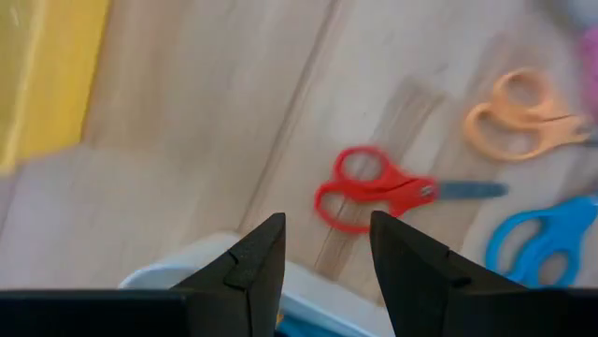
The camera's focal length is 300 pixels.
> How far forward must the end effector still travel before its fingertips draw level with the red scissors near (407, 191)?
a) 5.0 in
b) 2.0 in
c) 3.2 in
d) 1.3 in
c) 3.2 in
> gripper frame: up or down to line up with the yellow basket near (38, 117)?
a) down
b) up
b) up
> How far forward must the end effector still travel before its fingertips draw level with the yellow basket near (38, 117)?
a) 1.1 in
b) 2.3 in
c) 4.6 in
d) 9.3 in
b) 2.3 in
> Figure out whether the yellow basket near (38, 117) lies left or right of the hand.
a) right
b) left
b) left
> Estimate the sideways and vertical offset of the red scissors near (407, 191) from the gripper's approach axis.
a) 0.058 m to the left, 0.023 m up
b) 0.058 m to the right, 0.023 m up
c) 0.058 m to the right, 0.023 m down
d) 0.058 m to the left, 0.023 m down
c) 0.058 m to the right, 0.023 m down
